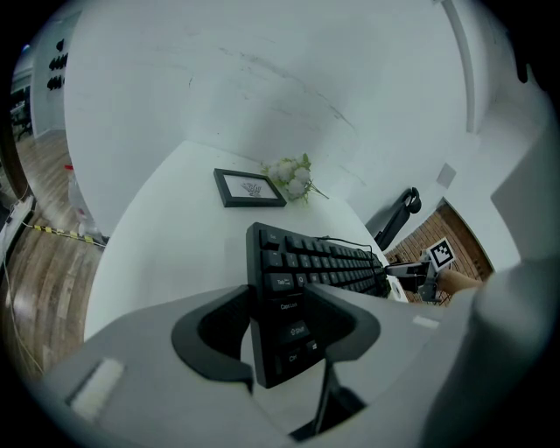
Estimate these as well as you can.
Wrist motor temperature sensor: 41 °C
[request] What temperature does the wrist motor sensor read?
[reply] 41 °C
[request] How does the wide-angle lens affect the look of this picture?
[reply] The view is strongly curved, with dark, rounded corners.
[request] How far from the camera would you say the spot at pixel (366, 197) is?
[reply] It's about 0.73 metres away.
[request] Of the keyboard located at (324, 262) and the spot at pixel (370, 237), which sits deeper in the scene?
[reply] The spot at pixel (370, 237) is further.
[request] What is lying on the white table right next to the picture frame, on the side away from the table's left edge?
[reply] A bunch of white flowers
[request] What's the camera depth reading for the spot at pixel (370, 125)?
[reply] The camera is 0.40 metres from the spot at pixel (370, 125).
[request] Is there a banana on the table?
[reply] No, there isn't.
